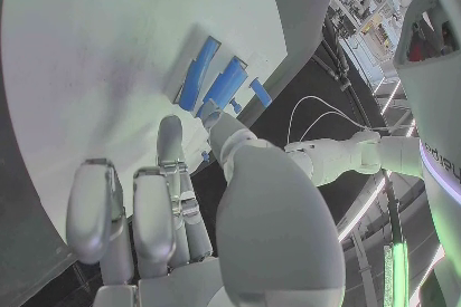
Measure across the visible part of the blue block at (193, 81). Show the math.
True size ≈ 5.1 cm
Edges: (183, 107), (212, 37)
Size in pixels = √((212 − 183)² + (107 − 37)²) = 76 px
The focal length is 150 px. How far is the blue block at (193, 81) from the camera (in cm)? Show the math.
Distance from the camera = focal length × true size / size in pixels = 150 × 5.1 / 76 = 10.1 cm
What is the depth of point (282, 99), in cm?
65.9
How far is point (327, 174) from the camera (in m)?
0.362
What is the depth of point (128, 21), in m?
0.056
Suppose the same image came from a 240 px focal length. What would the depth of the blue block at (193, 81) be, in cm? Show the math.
Distance from the camera = focal length × true size / size in pixels = 240 × 5.1 / 76 = 16.1 cm
